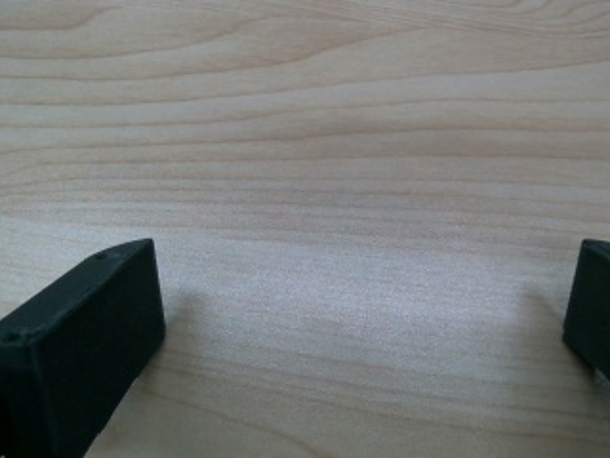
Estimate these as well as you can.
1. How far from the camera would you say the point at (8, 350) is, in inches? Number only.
2.2
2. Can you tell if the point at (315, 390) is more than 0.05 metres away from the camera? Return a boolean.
True
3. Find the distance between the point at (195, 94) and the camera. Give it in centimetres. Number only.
13.2
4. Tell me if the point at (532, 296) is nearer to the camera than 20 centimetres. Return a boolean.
True
